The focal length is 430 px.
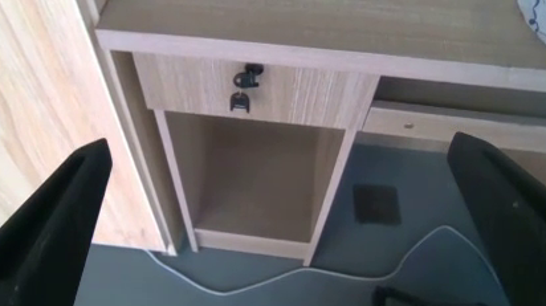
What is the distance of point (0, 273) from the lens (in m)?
0.082

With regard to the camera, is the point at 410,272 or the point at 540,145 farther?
the point at 410,272

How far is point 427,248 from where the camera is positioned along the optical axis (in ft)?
3.396

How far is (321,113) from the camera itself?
53.9cm

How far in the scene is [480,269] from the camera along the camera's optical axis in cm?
102.0

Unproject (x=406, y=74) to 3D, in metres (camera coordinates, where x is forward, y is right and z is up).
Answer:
(0.456, 0.134, 0.079)

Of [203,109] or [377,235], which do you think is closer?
[203,109]

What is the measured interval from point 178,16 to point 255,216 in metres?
0.542

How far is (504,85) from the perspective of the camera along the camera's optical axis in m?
0.460

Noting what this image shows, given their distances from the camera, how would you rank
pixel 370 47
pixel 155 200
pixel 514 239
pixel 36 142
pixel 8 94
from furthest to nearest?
pixel 155 200, pixel 36 142, pixel 8 94, pixel 370 47, pixel 514 239

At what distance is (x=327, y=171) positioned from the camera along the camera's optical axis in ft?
2.353

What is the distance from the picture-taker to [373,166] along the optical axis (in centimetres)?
115.7

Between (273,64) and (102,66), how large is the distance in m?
0.188

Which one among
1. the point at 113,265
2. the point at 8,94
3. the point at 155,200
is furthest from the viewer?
the point at 113,265

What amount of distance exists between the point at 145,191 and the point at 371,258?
0.573 m

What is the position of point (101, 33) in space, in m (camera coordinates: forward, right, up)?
(0.438, -0.177, 0.123)

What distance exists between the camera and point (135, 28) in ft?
1.439

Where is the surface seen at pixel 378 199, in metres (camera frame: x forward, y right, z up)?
(1.100, 0.258, -0.117)

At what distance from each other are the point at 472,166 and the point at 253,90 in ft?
1.310

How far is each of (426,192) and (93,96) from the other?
2.877 feet

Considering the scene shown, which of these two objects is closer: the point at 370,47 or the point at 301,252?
the point at 370,47

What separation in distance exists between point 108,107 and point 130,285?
0.530m

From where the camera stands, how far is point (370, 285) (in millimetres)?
969
